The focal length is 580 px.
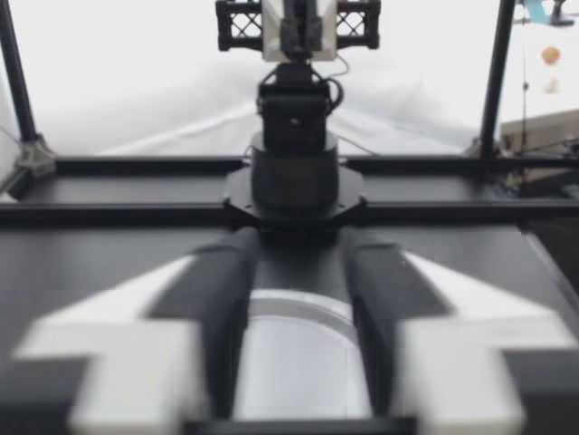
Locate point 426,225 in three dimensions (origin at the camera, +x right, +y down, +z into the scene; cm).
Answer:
(16.1, 1.5, 78.3)

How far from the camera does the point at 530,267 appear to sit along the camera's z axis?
2.272ft

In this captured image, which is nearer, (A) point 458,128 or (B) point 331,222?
(B) point 331,222

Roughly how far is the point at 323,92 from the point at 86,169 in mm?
442

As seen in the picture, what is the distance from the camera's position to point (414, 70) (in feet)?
3.546

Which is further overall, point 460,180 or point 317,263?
point 460,180

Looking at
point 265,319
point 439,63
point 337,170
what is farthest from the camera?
point 439,63

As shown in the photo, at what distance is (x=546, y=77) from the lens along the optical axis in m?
1.379

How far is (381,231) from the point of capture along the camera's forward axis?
2.523 feet

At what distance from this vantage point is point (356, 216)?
78.7cm

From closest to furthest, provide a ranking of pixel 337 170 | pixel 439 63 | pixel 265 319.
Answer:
1. pixel 265 319
2. pixel 337 170
3. pixel 439 63

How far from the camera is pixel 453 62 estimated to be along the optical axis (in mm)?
1054

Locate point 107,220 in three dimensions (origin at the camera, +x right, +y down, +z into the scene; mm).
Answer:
(-277, 9, 797)

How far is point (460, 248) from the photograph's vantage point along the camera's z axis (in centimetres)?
73.0

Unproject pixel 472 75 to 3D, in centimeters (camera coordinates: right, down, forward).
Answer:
(30.1, -25.3, 105.3)

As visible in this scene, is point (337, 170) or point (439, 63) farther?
point (439, 63)

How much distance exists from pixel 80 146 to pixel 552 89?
101.7cm

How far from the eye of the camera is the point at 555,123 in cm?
117.0

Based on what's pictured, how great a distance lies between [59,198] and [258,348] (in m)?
0.466

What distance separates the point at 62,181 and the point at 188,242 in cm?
30.0

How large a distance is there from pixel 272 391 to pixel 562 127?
0.929 metres

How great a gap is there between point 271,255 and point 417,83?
54.1 centimetres

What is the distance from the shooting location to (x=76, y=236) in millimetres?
760
